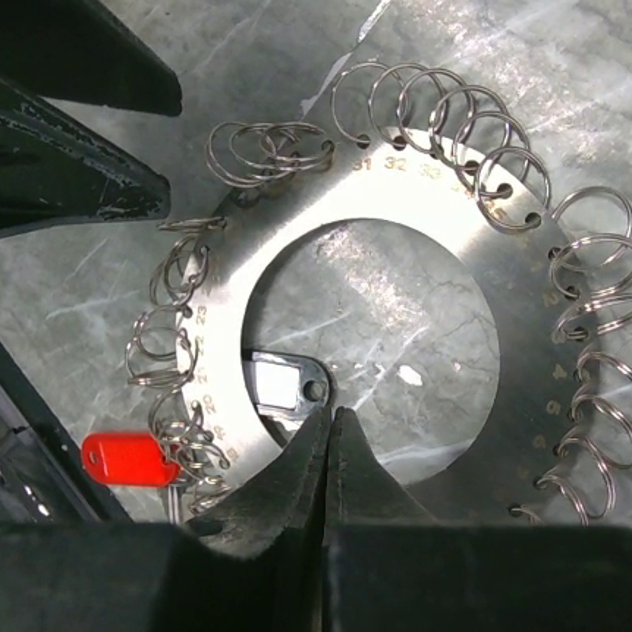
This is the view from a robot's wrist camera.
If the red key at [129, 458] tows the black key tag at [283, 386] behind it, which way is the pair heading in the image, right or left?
Left
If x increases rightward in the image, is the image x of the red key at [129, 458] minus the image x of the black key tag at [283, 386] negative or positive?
Negative
